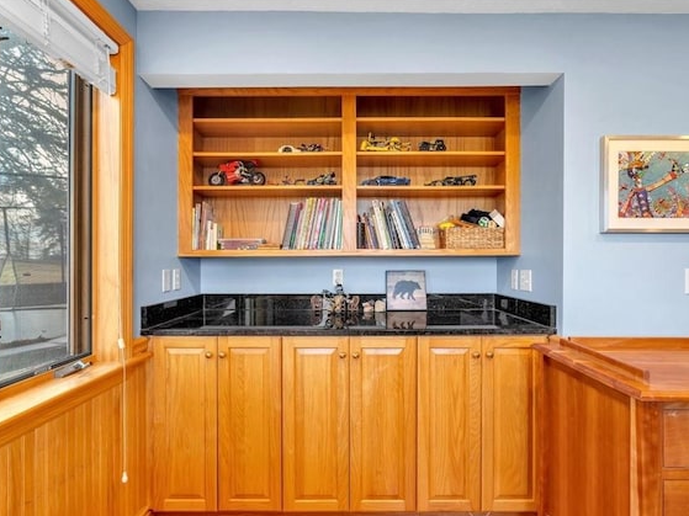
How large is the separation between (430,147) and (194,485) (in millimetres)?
2079

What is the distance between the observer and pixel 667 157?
1.82m

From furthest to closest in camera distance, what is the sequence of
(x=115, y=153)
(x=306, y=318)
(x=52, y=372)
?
(x=306, y=318), (x=115, y=153), (x=52, y=372)

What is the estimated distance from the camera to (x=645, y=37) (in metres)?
1.89

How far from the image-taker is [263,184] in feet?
7.79

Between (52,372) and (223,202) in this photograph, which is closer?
(52,372)

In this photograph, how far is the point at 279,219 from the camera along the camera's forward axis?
257 cm

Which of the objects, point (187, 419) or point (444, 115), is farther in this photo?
point (444, 115)

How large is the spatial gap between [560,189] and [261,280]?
1681 millimetres

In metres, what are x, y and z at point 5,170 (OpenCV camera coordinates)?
(-1.04, -0.27, 1.31)

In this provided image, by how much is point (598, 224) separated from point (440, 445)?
47.7 inches

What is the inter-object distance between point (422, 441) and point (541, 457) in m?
0.53

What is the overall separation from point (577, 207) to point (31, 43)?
213cm

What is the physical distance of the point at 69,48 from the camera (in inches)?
56.4

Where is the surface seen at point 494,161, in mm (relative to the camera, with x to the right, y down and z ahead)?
(867, -555, 2450)

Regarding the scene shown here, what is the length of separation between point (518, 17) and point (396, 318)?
153cm

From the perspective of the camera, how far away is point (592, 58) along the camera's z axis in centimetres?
190

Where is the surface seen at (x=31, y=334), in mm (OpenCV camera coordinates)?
(-1051, 257, 1435)

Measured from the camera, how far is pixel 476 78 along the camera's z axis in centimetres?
198

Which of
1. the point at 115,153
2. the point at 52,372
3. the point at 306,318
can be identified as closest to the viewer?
the point at 52,372

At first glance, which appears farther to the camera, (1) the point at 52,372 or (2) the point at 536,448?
(2) the point at 536,448

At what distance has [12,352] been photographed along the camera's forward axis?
1.35 metres

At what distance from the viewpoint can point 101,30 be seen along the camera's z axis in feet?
5.47
